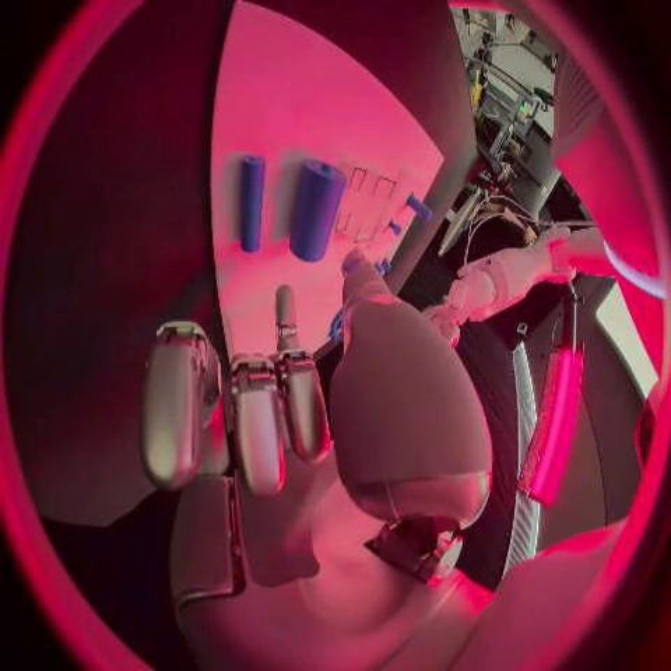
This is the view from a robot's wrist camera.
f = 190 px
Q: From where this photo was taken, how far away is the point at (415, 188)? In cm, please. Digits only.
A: 25.4
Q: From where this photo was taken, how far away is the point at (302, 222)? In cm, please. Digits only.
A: 12.5
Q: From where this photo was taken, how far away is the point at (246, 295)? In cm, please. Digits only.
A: 15.8
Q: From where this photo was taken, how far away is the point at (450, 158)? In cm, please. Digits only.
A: 28.4
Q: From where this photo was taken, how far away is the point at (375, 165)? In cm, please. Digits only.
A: 16.3
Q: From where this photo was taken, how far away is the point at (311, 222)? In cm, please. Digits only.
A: 12.3
